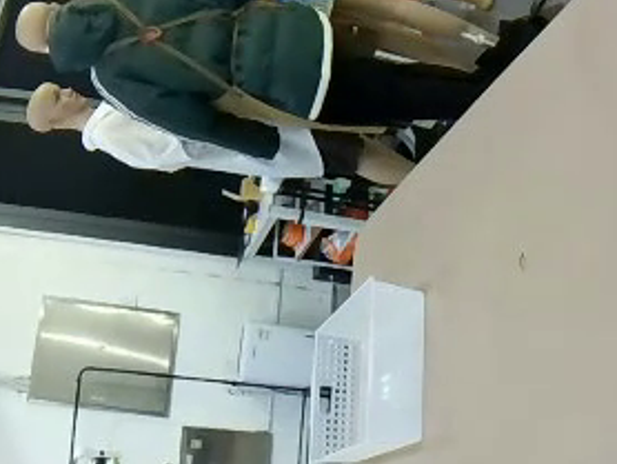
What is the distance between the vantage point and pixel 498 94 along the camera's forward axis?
0.887 meters

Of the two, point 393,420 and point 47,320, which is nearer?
point 393,420

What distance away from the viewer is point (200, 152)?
253.5 cm

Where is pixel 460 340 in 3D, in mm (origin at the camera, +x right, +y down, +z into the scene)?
(169, 120, 883)

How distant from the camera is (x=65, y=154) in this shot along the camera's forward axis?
4747 millimetres

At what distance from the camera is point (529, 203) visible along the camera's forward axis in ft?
2.543

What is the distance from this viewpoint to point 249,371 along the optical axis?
4324 millimetres

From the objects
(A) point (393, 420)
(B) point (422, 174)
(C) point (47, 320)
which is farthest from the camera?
(C) point (47, 320)

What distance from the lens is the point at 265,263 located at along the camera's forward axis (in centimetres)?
475.6

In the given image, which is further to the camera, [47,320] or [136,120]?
[47,320]

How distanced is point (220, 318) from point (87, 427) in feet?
3.200

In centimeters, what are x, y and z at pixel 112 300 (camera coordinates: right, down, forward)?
(-111.5, 36.5, 448.4)

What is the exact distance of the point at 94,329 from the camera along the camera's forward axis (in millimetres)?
4389

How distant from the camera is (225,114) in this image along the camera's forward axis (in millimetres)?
2347

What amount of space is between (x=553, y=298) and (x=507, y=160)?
0.196 m

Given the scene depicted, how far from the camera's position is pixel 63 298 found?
14.478 ft

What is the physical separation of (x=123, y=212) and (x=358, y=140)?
7.479 feet

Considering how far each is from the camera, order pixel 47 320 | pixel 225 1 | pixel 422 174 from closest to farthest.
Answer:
1. pixel 422 174
2. pixel 225 1
3. pixel 47 320

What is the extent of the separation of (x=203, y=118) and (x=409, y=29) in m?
0.824

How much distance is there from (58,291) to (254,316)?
3.720ft

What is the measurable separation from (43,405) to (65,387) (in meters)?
0.158

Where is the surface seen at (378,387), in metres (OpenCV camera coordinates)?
(0.083, 0.185, 0.951)
